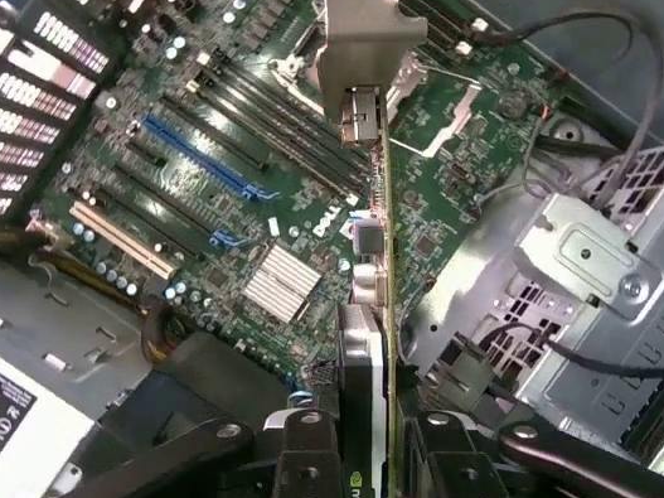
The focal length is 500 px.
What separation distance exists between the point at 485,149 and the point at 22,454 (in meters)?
0.34

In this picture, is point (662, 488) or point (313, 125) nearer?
point (662, 488)

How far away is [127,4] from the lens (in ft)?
1.12

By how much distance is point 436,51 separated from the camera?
14.06 inches

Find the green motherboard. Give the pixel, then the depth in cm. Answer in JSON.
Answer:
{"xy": [226, 141], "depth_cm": 35.9}

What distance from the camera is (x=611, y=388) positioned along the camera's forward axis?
0.30 metres

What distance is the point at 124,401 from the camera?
0.789 feet

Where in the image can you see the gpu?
(376,255)

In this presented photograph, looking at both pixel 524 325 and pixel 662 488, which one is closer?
pixel 662 488

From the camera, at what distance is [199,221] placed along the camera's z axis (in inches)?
14.46

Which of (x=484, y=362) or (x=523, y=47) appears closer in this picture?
(x=484, y=362)

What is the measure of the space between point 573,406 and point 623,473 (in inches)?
9.48

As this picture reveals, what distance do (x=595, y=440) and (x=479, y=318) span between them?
142 millimetres

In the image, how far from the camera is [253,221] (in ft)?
1.21

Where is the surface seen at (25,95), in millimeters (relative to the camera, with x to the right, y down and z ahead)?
(-184, -93, 295)

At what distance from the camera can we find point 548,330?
0.31m

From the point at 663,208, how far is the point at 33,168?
1.370ft

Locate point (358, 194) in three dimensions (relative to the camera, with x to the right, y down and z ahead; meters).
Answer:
(0.019, -0.039, 0.359)

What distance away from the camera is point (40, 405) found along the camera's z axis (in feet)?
0.75
